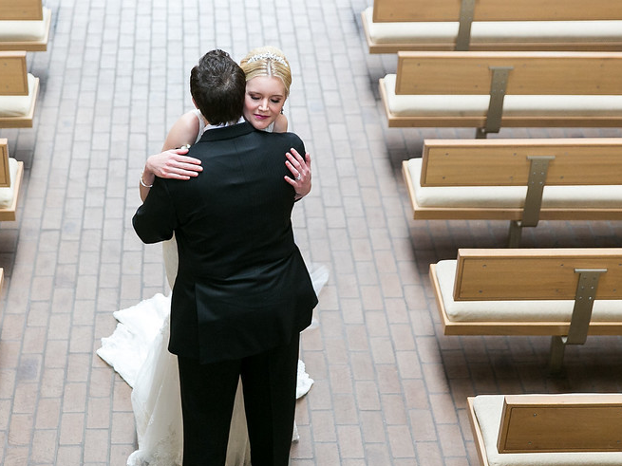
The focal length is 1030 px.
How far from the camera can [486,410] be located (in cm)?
490

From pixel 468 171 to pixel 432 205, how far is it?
11.4 inches

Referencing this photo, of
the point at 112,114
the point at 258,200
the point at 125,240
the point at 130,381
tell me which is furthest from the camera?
the point at 112,114

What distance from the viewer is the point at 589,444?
462cm

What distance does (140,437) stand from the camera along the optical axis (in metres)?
5.05

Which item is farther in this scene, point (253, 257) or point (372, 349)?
point (372, 349)

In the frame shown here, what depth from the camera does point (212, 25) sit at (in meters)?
8.75

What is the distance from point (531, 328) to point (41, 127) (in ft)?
12.7

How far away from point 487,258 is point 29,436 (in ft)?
8.15

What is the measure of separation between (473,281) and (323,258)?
131 cm

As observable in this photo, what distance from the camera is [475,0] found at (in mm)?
7651

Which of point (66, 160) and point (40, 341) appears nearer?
point (40, 341)

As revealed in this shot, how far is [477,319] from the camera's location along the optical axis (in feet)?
17.9

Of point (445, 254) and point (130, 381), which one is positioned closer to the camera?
point (130, 381)

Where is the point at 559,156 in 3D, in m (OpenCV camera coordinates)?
(1.45, -0.45, 6.10)

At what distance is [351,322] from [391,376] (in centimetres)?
47

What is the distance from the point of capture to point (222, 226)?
3.81m

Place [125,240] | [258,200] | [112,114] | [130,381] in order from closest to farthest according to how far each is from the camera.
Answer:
[258,200] < [130,381] < [125,240] < [112,114]

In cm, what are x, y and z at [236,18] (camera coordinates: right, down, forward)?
(-64, -185, 884)

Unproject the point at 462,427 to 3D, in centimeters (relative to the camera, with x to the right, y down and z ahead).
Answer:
(78, 101, 538)

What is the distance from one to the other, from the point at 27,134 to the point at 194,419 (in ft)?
12.3

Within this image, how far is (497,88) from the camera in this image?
6.93 metres

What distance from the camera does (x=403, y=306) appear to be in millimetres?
6123
